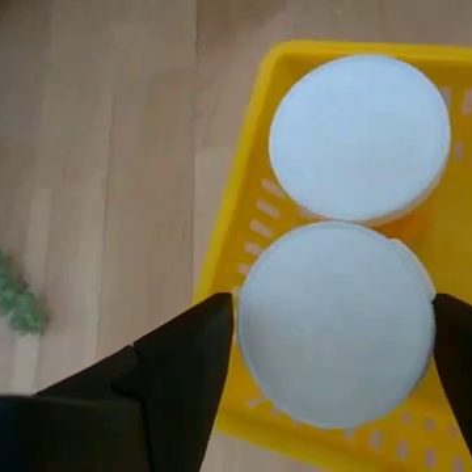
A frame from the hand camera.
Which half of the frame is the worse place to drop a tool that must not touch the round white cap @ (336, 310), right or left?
Right.
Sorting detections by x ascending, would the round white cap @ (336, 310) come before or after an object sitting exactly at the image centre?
After.
